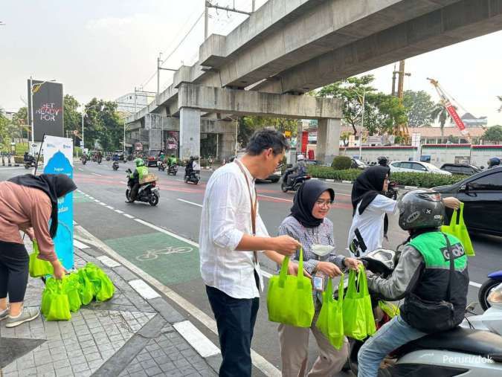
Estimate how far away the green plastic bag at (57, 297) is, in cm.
363.5
